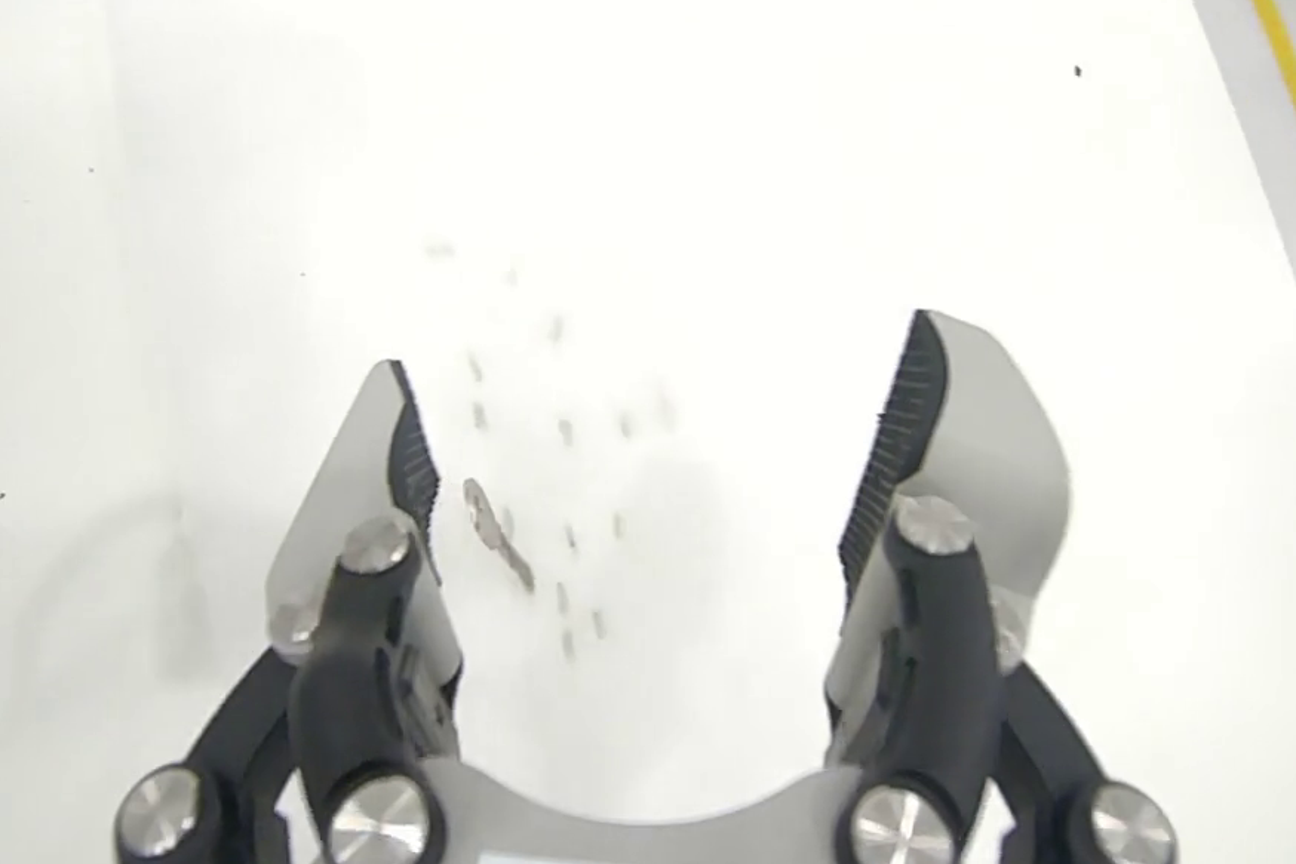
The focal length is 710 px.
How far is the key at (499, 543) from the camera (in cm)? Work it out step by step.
Physical size: about 3.5 cm
Endpoints: (462, 482), (528, 591)
Apparent size = sqrt((528 - 462)^2 + (591 - 482)^2) = 127 px
Depth = focal length * physical size / apparent size = 710 * 3.5 / 127 = 19.6 cm
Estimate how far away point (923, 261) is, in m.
0.25
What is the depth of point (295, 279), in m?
0.20
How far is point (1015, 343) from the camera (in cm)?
25.1
